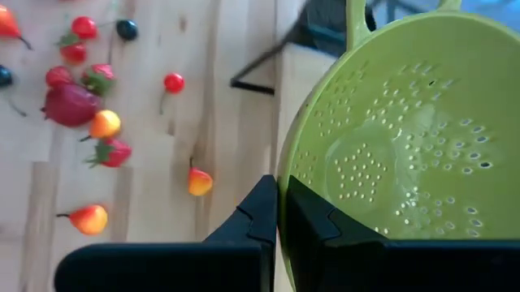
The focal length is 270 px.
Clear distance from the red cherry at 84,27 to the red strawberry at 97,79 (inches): 1.3
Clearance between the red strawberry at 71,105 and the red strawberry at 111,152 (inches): 0.9
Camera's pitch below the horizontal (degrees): 65
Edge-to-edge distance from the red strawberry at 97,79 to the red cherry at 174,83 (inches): 2.2
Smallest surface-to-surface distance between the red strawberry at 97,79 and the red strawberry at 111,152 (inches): 1.9
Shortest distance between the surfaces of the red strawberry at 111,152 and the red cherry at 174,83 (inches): 3.3
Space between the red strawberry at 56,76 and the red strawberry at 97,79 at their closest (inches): 0.4
